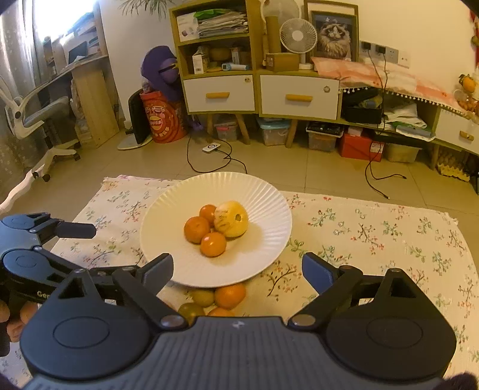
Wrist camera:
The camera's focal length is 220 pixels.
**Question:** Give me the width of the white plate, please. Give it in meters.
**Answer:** 0.208 m

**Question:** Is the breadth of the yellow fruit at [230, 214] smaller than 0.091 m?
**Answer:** Yes

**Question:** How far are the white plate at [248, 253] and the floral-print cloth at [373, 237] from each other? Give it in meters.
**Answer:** 0.193 m

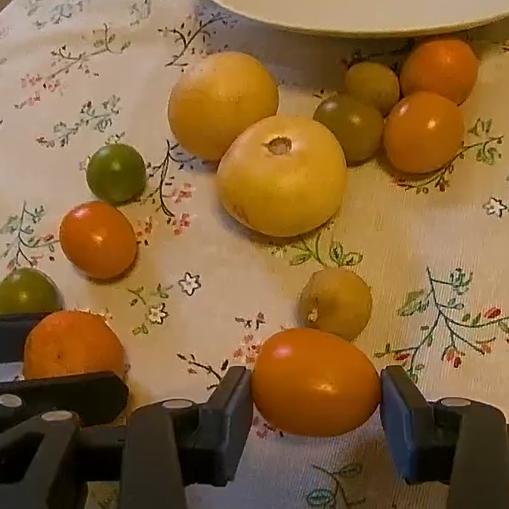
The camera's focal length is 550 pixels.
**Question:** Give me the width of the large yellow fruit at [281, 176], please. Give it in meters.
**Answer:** 0.050 m

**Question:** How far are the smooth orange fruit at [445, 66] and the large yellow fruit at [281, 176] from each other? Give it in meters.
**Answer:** 0.093 m

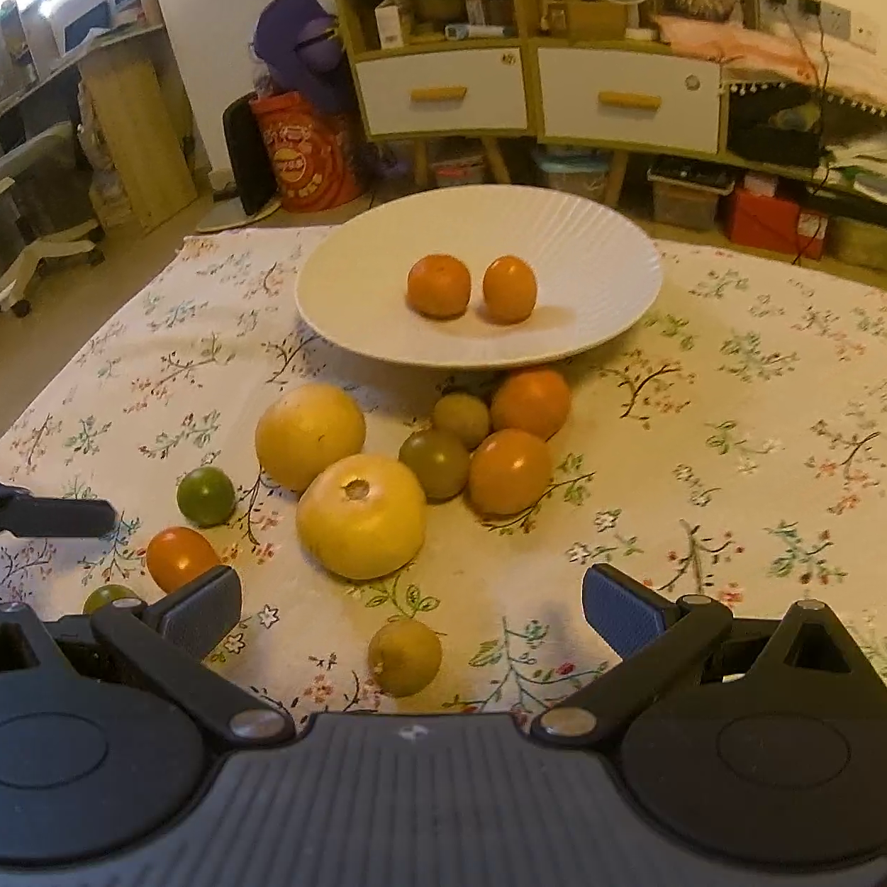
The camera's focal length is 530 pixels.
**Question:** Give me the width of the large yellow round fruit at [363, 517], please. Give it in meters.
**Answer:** 0.049 m

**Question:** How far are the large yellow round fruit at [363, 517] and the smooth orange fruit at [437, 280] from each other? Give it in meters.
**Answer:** 0.159 m

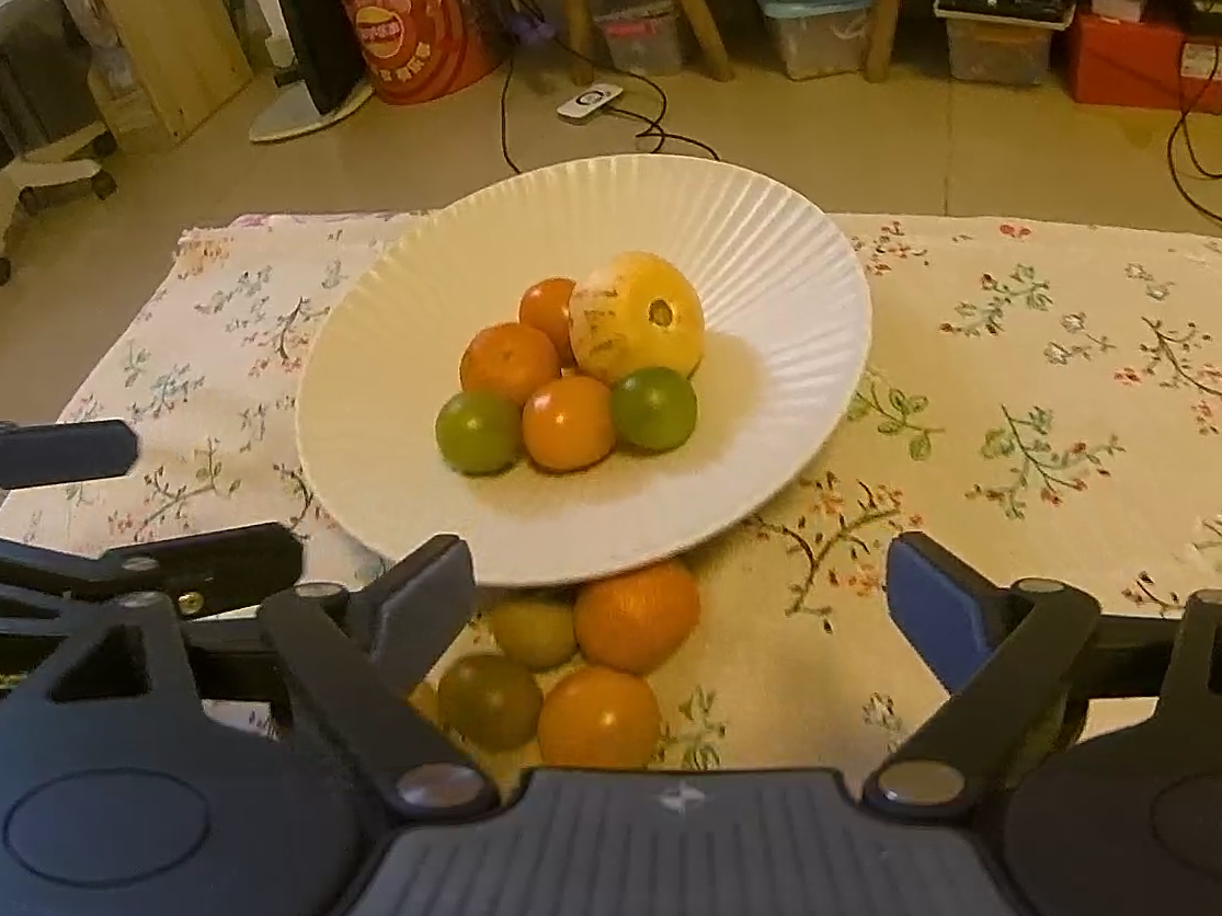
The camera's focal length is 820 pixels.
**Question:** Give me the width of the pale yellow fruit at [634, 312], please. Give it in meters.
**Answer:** 0.047 m

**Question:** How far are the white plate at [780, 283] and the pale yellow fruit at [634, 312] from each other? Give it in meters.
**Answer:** 0.060 m

